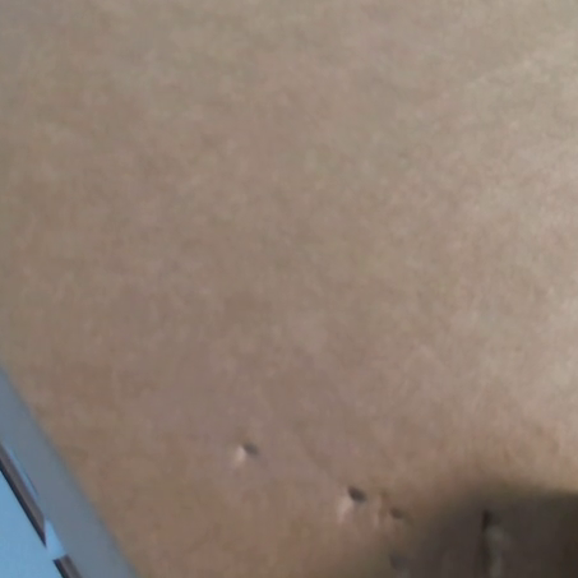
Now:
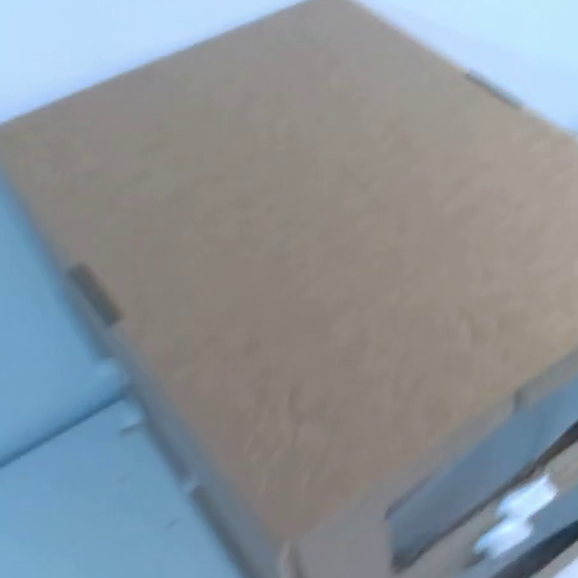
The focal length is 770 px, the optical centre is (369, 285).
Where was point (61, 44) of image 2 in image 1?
out of view
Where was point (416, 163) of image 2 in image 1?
out of view
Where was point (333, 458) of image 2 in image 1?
out of view
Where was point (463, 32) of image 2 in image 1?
out of view
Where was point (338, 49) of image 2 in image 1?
out of view
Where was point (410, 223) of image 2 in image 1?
out of view
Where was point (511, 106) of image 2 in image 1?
out of view
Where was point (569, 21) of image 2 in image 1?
out of view
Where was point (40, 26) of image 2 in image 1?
out of view
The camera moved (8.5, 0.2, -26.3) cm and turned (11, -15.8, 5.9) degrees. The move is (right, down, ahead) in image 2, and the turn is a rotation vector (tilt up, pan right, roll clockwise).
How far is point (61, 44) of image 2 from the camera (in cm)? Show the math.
Same point in image 1: out of view, so can't triangulate
Depth by eye ≈ 49.4 cm
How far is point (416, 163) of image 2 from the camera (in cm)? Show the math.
Same point in image 1: out of view, so can't triangulate
Depth by eye ≈ 45.6 cm
